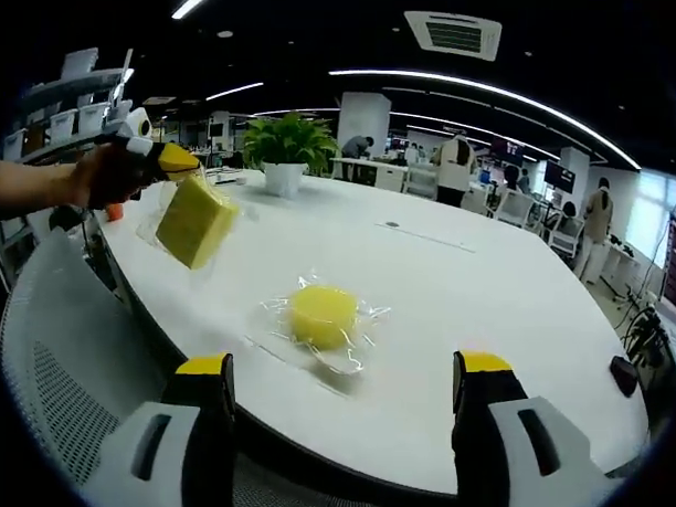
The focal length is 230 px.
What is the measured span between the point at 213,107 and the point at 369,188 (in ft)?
21.746

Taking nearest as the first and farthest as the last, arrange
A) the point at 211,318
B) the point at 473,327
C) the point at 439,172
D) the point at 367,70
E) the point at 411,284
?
1. the point at 211,318
2. the point at 473,327
3. the point at 411,284
4. the point at 439,172
5. the point at 367,70

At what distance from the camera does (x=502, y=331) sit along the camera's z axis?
27.2 cm

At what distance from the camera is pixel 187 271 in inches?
13.53

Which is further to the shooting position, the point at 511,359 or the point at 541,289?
the point at 541,289

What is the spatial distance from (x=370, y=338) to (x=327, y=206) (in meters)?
0.571

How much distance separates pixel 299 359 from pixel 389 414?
0.356ft

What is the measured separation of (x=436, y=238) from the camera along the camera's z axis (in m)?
0.598

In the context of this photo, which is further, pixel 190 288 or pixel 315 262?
pixel 315 262

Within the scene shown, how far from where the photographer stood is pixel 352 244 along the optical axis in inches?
19.74

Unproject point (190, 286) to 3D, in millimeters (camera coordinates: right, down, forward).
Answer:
(-230, 52, 308)

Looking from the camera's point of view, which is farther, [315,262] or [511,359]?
[315,262]

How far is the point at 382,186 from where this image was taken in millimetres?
3167

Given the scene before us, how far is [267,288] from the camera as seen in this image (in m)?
0.333

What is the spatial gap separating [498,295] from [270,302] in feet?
1.318

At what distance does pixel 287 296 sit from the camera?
1.053ft

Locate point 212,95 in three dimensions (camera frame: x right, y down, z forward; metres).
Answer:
(-3.365, -4.192, 4.460)

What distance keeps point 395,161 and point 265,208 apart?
3546mm

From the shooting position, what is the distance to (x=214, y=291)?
30.9 cm

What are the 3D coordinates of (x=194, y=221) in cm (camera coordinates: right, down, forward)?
(-14.4, -3.2, 20.1)

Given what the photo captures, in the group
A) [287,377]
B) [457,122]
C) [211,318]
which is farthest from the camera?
[457,122]

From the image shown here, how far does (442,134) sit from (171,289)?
6.645m

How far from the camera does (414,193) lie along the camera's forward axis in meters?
3.002
